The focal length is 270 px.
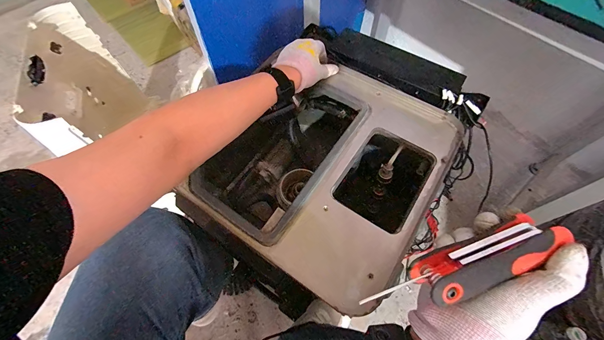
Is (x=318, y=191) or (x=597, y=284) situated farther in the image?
(x=597, y=284)

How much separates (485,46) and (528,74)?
0.210 meters

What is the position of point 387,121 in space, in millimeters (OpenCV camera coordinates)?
(151, -86, 476)

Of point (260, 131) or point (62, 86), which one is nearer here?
point (260, 131)

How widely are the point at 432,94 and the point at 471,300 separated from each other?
0.402 m

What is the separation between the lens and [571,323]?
27.40 inches

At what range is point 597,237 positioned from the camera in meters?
0.742

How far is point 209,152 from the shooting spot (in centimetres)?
36.4

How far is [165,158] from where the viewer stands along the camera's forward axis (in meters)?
0.300

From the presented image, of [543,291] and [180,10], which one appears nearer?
[543,291]

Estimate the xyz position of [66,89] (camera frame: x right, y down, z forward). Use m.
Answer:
(-0.610, -0.207, 0.699)

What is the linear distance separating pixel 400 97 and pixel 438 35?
1.020m

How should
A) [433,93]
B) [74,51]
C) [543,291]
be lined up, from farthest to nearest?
[74,51] → [433,93] → [543,291]

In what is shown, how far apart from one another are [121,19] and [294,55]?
1738mm

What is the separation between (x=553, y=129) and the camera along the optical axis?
1.033 meters

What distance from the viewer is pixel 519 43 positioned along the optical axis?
1.124m

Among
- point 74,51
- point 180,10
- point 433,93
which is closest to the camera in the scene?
point 433,93

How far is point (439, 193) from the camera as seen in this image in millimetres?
426

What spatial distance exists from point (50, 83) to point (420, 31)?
1393 millimetres

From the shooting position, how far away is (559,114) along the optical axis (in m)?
1.028

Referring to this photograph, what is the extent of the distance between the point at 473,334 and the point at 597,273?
833 millimetres

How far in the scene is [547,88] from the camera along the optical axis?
1.083 meters

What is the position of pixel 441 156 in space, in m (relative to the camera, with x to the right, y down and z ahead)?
(0.225, -0.021, 0.436)
